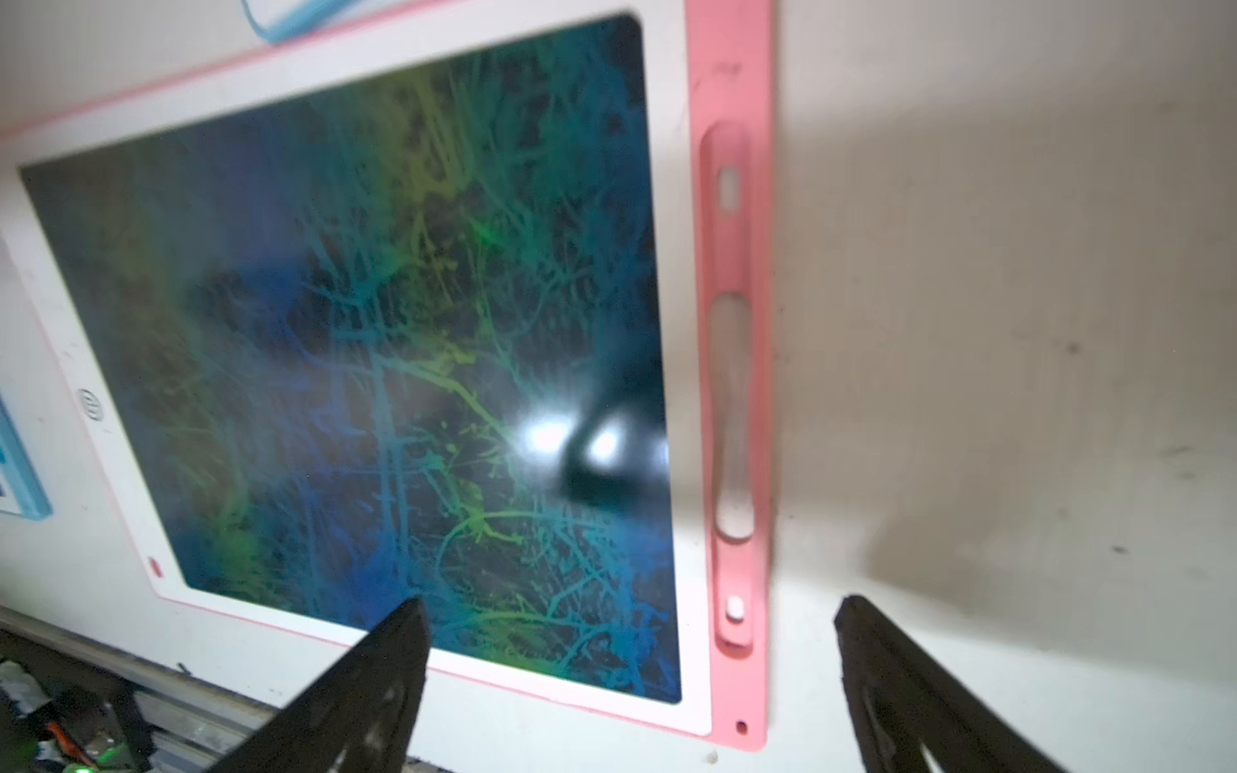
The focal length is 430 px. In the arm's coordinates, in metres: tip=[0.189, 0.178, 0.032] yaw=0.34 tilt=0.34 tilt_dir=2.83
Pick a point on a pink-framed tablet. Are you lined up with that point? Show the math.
Pink-framed tablet: pixel (414, 366)
Spot straight below the gripper: (650, 556)
Offset right in the image ≈ -0.070 m
Offset up in the image ≈ 0.046 m
Image right, in the arm's axes = (cos(yaw), sin(yaw)) = (cos(0.34), sin(0.34)) = (0.943, 0.333)
Image up, in the arm's axes = (-sin(yaw), cos(yaw)) = (-0.333, 0.943)
Move = offset right × image right + offset up × image up = -0.070 × (0.943, 0.333) + 0.046 × (-0.333, 0.943) = (-0.081, 0.020) m
New position = tip + move = (0.189, 0.178) + (-0.081, 0.020) = (0.108, 0.198) m
Distance to move = √((-0.081)² + 0.020²) = 0.083 m
Lined up (within 0.02 m)? 0.083 ≥ 0.02, so no
